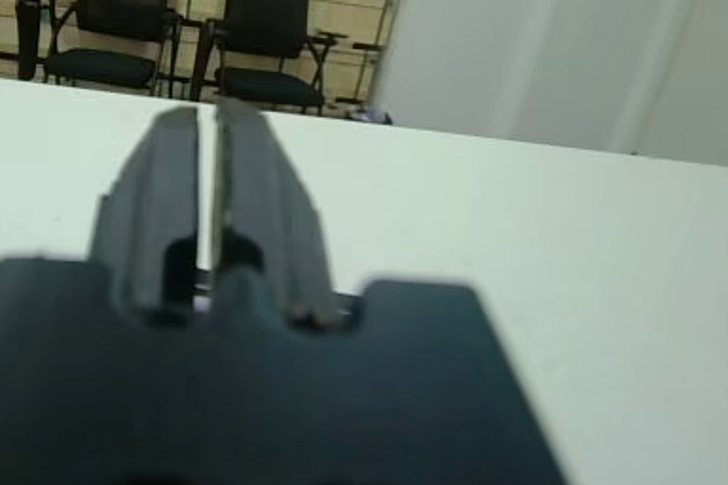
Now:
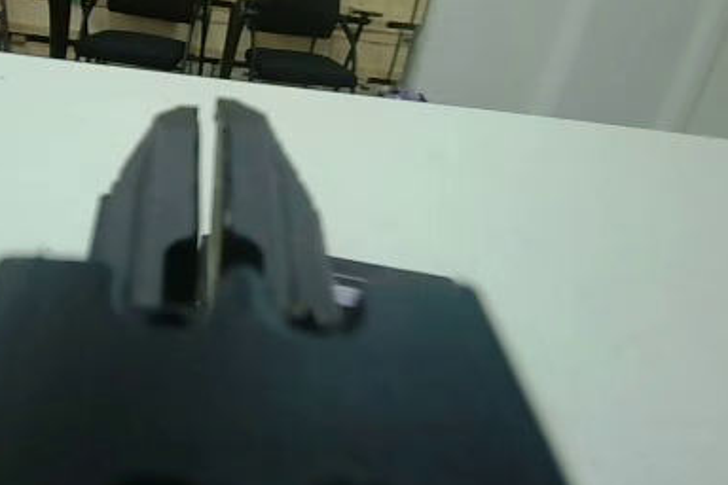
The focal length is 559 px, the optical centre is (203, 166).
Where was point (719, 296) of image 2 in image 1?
[648, 315]
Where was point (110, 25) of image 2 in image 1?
[80, 43]
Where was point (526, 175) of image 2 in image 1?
[472, 197]
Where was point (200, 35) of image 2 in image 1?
[169, 54]
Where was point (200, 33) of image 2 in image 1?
[169, 52]
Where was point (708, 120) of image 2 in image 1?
[658, 139]
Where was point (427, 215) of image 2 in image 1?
[374, 238]
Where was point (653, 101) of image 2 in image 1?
[606, 121]
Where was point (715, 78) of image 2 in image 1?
[664, 99]
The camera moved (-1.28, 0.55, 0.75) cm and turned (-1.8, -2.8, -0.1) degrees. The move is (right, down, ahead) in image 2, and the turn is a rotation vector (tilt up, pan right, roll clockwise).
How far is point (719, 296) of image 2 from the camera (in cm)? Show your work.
In image 1: (648, 315)
Lens distortion: too large to triangulate
Estimated depth: about 31.7 cm
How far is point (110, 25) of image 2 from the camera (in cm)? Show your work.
In image 1: (80, 43)
Lens distortion: small
Corrected for the turn = (80, 43) rotated by (1.8, 2.8, 0.1) degrees = (108, 26)
Parallax in x = 108 - 110 = -2 px, too small to triangulate
Estimated depth: about 283.5 cm
